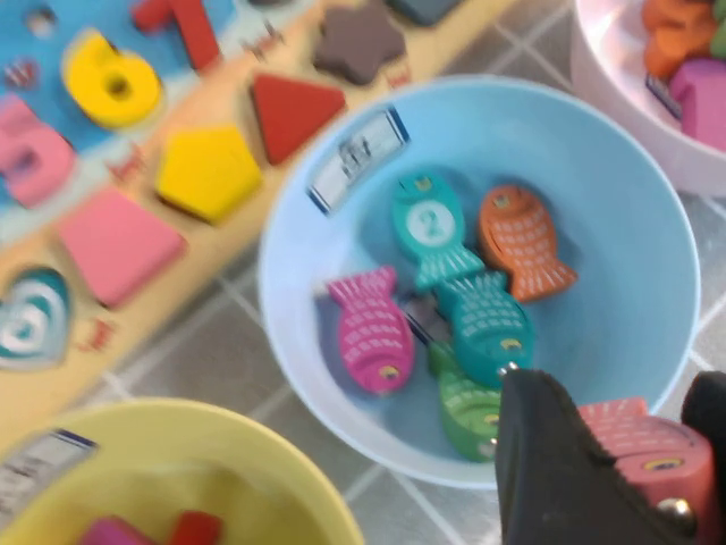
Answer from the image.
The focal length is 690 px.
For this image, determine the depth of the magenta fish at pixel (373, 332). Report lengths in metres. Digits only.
0.22

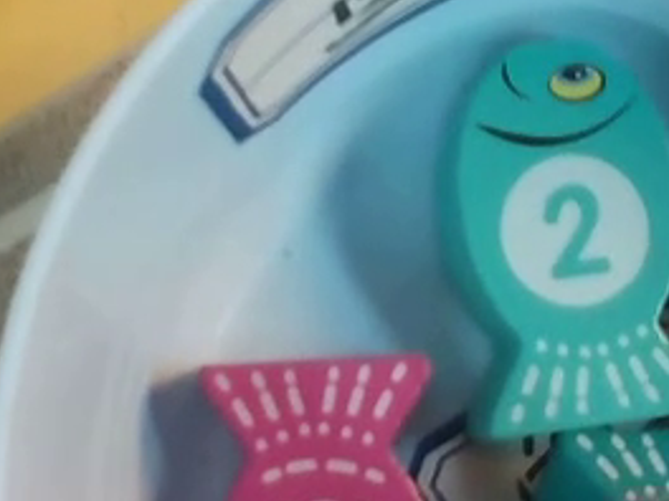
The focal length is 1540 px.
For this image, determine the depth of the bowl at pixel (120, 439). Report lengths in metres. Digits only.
0.15

